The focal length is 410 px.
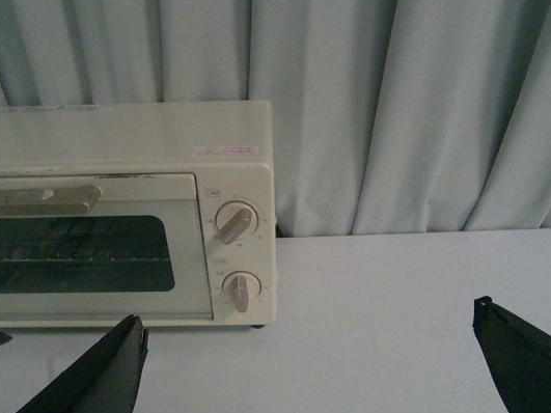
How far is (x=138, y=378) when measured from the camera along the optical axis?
9.7cm

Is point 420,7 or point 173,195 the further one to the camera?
point 420,7

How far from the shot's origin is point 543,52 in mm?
465

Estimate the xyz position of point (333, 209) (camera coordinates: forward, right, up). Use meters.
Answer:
(0.576, 0.080, -0.004)

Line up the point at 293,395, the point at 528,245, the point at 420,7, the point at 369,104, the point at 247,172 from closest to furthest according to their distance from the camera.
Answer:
the point at 247,172
the point at 293,395
the point at 420,7
the point at 369,104
the point at 528,245

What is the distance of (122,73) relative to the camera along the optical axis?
0.473 m

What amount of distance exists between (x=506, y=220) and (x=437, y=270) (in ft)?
0.517

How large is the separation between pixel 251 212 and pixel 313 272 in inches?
8.91

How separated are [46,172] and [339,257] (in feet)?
1.229

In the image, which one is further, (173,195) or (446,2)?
(446,2)

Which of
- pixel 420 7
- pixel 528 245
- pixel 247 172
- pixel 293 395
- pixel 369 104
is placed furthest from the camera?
pixel 528 245

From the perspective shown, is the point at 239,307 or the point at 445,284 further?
the point at 445,284

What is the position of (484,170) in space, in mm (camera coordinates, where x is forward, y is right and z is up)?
(562, 278, 47)

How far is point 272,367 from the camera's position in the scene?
1.310ft

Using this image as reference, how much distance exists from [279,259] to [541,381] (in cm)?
48.2

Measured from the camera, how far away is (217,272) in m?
0.366

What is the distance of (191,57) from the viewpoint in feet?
1.508

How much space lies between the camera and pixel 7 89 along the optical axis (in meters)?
0.488

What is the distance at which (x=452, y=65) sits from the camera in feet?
1.539

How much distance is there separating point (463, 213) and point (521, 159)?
0.103 meters

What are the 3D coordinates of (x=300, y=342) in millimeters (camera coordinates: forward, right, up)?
(428, 26, -143)

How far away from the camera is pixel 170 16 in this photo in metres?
0.433

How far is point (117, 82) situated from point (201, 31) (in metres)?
0.118
